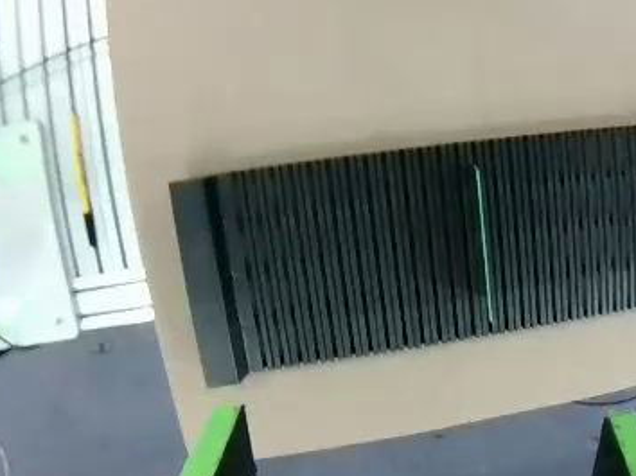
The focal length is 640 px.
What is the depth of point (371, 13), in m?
0.54
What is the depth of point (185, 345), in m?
0.56
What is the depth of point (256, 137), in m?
0.54
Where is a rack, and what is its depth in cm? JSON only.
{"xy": [441, 254], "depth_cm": 56.3}
